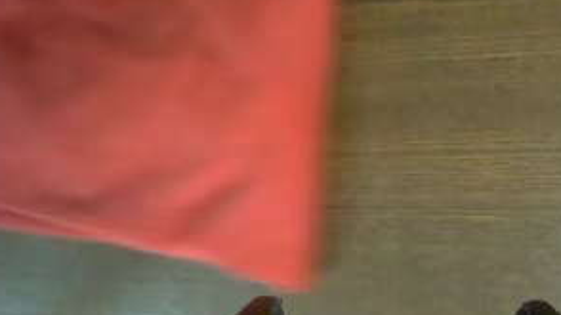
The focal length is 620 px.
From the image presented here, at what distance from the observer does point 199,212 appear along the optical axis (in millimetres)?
337

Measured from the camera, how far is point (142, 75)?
13.20 inches

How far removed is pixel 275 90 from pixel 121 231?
0.390 ft

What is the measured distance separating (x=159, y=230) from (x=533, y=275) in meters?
0.19

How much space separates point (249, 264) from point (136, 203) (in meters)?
0.07

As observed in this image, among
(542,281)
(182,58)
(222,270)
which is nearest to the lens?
(542,281)

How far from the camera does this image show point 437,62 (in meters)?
0.28

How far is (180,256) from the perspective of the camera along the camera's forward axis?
35.7 cm

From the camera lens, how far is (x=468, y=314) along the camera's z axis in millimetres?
294

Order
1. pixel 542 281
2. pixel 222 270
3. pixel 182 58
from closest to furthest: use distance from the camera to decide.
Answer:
pixel 542 281 → pixel 182 58 → pixel 222 270

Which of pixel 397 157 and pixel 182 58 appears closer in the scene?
pixel 397 157

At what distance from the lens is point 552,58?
0.26 meters

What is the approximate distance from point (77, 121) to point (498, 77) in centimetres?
22.2

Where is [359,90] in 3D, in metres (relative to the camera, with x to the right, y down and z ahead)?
(0.040, -0.033, 0.302)

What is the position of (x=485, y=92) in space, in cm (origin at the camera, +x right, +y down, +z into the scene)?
(9.5, -3.0, 27.6)

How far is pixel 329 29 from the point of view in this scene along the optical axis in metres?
0.30

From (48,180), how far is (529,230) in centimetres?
25.6

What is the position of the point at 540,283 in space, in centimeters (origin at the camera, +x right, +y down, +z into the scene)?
(12.1, 5.9, 27.7)

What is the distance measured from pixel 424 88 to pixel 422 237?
72 mm

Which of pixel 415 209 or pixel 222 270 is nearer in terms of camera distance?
pixel 415 209

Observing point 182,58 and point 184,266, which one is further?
point 184,266

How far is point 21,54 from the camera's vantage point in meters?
0.36

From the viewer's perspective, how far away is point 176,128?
33.2cm
